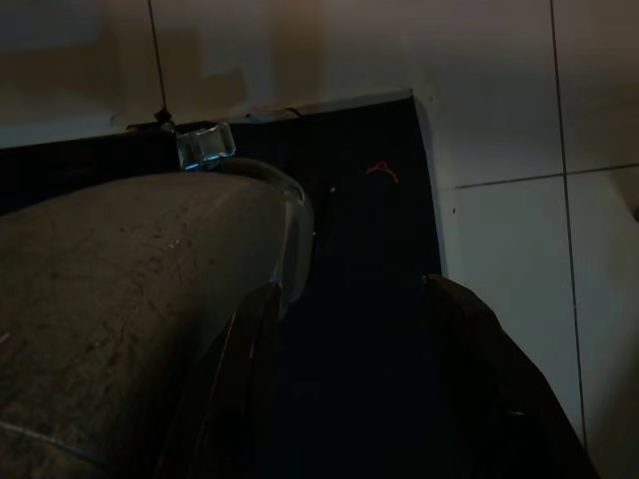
[request] Pixel column 188, row 383: more than 150 millimetres from the lens or not?
[a] Yes
[b] No
[reply] [b] No
[request] Pixel column 416, row 256: more than 430 millimetres from the lens or not?
[a] Yes
[b] No
[reply] [a] Yes
[request] Pixel column 194, row 436: more than 140 millimetres from the lens or not?
[a] No
[b] Yes
[reply] [a] No
[request] Pixel column 441, row 85: more than 2000 millimetres from the lens or not?
[a] No
[b] Yes
[reply] [a] No
